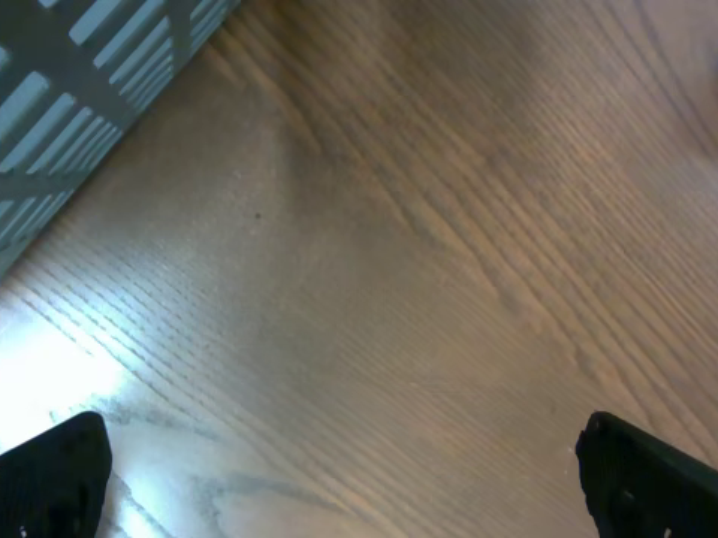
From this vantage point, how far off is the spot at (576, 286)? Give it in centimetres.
approximately 36 centimetres
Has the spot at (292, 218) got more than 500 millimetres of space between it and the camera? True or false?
false
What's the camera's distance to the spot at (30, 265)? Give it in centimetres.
approximately 26 centimetres
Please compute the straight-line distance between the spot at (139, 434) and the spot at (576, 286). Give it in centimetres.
approximately 32 centimetres
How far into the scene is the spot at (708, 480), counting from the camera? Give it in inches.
approximately 3 inches
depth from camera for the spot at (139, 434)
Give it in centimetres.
approximately 29 centimetres
